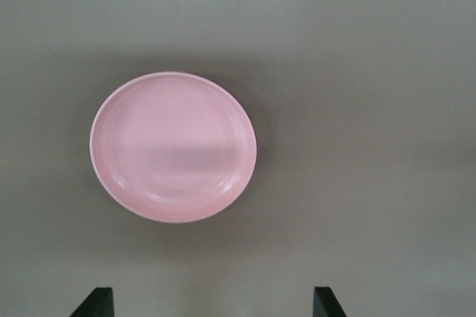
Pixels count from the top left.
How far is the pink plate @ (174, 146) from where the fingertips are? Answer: 11.3 in
